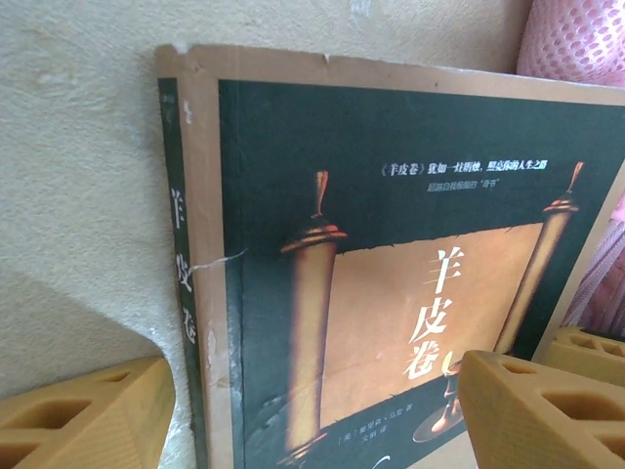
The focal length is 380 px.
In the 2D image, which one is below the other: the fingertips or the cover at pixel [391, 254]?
the fingertips
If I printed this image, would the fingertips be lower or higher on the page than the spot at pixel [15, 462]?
higher
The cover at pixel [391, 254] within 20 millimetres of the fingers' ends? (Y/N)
N
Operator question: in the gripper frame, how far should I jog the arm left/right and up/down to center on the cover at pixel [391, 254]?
right: 21 millimetres; up: 23 millimetres
